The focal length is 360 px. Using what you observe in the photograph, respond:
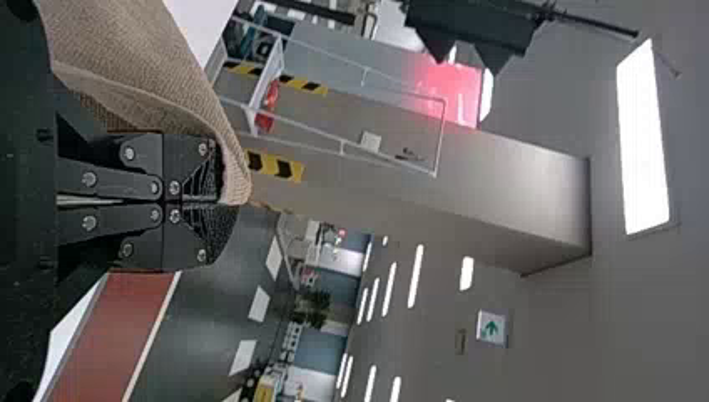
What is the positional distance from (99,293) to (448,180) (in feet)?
6.847

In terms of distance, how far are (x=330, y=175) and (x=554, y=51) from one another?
2922 millimetres

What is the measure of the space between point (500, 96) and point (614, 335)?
3.668 m

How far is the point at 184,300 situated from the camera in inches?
122.61

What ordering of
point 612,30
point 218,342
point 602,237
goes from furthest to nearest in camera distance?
1. point 218,342
2. point 602,237
3. point 612,30

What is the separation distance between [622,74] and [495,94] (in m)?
2.771

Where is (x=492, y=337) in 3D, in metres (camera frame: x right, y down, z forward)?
(1.089, 1.134, 2.971)

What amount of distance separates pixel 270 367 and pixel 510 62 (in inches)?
372.27

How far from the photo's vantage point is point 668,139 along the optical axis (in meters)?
1.977

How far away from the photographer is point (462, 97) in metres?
2.767

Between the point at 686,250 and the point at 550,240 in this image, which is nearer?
the point at 686,250

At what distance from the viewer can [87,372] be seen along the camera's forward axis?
1936 mm

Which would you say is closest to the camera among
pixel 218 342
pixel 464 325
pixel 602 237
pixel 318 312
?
pixel 602 237

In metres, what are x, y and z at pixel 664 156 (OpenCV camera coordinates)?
(1.625, -0.228, 1.917)

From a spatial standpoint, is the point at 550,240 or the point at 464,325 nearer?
the point at 550,240

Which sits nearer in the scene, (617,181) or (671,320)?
(671,320)

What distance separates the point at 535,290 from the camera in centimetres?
281.5

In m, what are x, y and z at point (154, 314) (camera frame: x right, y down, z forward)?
(-1.455, 0.811, 2.553)

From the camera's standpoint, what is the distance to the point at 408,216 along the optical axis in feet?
8.169

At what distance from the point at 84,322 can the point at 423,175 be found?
203.1 centimetres

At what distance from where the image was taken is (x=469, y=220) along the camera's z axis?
7.661ft

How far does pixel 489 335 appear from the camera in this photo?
2973 mm

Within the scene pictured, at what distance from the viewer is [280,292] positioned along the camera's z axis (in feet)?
30.624
